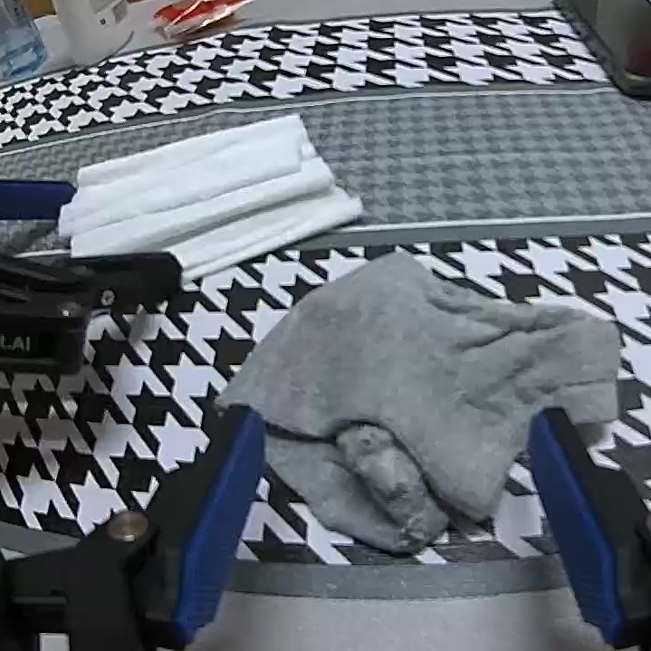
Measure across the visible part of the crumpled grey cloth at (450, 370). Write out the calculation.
Real size: about 9.1 cm
Opposite edges: (285, 486), (547, 303)
Apparent size = sqrt((547 - 285)^2 + (486 - 303)^2) = 320 px
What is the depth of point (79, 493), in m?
0.14
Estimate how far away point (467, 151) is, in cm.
24.5
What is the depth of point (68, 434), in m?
0.16
